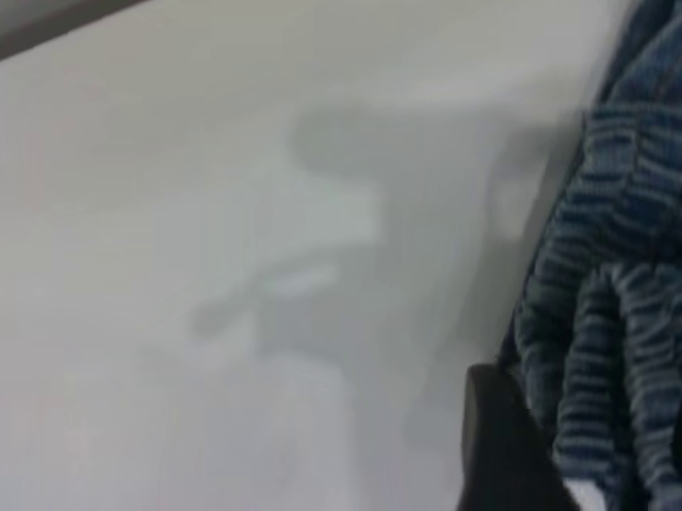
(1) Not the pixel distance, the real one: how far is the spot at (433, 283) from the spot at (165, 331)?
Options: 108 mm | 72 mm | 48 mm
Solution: 108 mm
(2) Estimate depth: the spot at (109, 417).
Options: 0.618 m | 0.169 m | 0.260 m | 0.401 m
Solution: 0.260 m
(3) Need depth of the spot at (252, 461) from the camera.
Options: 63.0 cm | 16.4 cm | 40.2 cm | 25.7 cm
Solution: 25.7 cm
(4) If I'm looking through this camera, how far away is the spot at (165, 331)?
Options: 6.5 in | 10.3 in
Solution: 10.3 in
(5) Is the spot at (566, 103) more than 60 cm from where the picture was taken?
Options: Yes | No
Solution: No
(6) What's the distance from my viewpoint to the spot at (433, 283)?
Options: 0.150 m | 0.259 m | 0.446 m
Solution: 0.259 m
